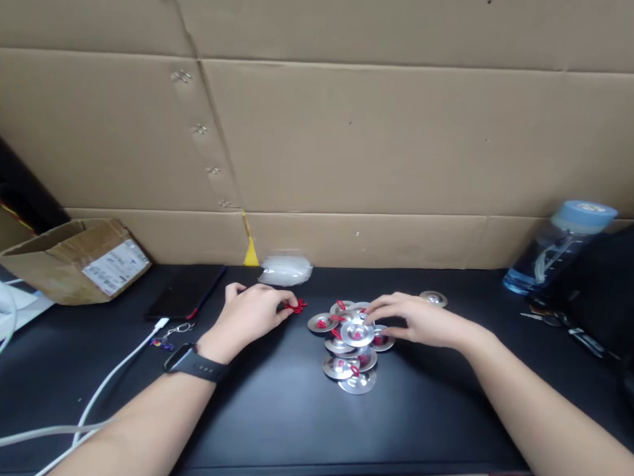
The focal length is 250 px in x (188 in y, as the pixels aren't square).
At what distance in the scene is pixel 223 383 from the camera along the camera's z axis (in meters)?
0.348

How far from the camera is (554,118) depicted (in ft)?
1.095

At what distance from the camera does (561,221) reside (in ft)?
1.199

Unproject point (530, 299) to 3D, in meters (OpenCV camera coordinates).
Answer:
(0.407, 0.156, 0.431)

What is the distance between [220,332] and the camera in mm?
328

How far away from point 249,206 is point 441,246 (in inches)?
15.58

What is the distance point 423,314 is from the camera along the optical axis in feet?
1.032

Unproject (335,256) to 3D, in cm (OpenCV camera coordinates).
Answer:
(4.1, 5.4, 54.5)

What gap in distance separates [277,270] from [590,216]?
557 millimetres

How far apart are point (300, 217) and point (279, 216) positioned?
40mm

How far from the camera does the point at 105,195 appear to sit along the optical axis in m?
0.464

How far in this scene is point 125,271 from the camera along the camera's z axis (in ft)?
1.717

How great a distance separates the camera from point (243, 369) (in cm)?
36.5

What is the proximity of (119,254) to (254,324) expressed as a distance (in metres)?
0.346

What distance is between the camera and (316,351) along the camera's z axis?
37.4cm

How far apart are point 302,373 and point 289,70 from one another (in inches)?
20.43

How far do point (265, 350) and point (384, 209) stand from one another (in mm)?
369

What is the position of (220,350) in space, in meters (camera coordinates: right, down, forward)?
(-0.113, 0.176, 0.310)
